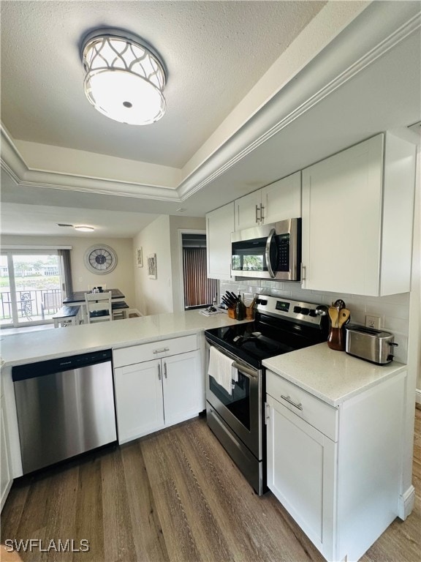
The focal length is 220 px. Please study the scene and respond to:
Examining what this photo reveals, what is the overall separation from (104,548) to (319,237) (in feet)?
7.16

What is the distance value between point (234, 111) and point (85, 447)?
263 cm

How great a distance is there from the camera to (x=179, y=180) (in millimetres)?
2234

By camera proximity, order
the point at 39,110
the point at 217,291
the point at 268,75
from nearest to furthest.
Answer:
the point at 268,75 → the point at 39,110 → the point at 217,291

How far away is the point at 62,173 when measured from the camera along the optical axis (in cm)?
171

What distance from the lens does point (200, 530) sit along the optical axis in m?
1.31

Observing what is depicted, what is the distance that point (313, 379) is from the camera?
117 centimetres

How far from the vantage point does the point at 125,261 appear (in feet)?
24.7

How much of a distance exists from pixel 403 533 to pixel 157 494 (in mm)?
1489

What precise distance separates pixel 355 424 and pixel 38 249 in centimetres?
801

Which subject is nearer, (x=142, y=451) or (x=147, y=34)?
(x=147, y=34)

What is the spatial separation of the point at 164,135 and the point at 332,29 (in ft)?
3.78

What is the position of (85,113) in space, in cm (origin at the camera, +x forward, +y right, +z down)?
(140, -78, -104)

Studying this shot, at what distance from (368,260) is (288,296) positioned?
94 centimetres

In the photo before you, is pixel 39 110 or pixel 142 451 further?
pixel 142 451

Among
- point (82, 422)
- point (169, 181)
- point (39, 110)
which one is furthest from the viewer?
point (169, 181)

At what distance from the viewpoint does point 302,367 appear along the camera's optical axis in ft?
4.25

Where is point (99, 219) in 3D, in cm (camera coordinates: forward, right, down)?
(455, -224, -124)

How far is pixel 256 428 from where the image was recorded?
1.46 m

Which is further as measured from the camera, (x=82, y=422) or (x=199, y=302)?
(x=199, y=302)

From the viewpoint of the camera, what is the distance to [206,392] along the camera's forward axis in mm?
2189

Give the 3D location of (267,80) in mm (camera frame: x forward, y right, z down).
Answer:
(1123, 287, -1000)

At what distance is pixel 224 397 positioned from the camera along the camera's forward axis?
1.87 m
